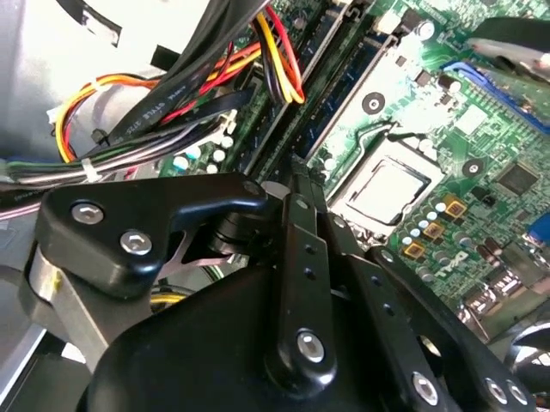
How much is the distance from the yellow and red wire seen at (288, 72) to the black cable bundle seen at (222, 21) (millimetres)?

approximately 24 mm

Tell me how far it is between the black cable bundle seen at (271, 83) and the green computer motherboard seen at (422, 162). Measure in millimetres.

approximately 118 mm

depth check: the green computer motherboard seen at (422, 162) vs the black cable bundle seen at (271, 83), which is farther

the green computer motherboard

